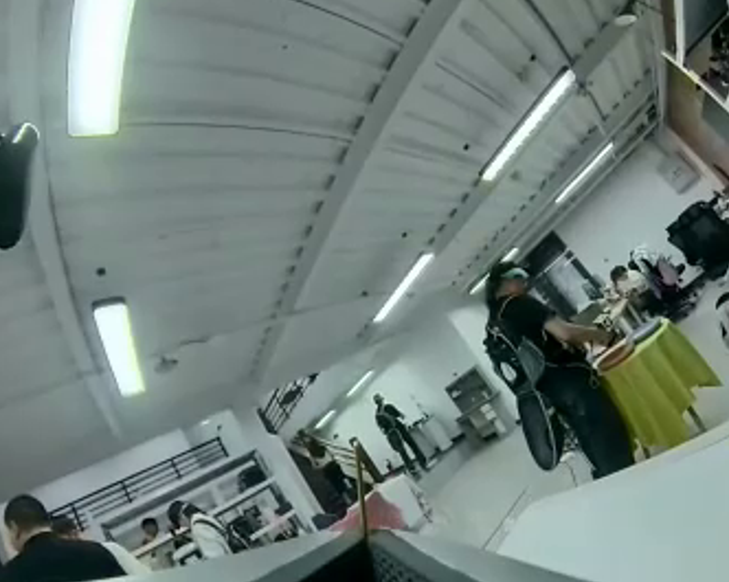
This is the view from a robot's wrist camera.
By my estimate, the surface at <268, 211> is 2.6 m from the camera.
From the lens, the surface at <196, 521> is about 1.9 m away.
Going straight from the surface at <196, 521> to the surface at <268, 211> covers 2.4 m.
By my estimate, the surface at <352, 84> is 2.1 m from the camera.
The distance between the lens and the surface at <255, 203> is 2.4 m.
The distance from the camera to the surface at <521, 490> comes out to 2.5 m.
